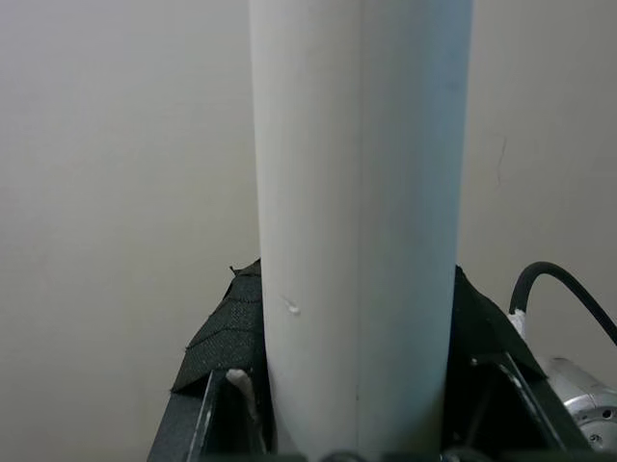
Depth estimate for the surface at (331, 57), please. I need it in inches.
2.4

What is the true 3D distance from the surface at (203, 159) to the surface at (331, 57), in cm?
39.4

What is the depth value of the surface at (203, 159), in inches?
17.0

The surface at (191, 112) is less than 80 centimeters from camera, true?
Yes.

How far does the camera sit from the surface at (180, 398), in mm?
60

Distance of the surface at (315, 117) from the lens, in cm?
6.2

